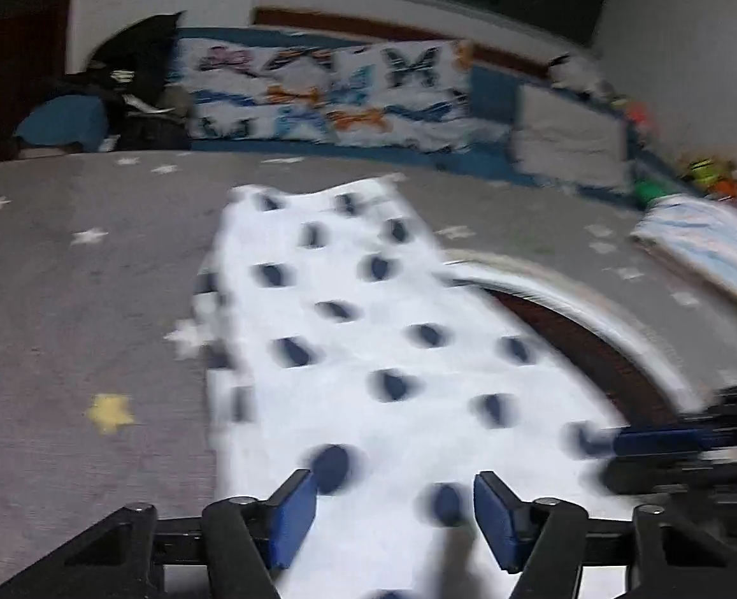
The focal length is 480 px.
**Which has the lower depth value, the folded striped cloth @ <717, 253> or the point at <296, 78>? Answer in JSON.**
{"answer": "folded striped cloth @ <717, 253>"}

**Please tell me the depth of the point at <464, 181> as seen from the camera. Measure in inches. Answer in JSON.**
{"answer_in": 20}

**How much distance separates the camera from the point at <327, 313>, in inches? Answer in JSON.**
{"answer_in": 10}

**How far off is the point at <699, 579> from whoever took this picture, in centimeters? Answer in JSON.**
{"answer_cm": 5}

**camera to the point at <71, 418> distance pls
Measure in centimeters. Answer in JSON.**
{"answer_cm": 17}

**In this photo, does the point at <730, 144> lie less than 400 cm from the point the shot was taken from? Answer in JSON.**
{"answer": true}

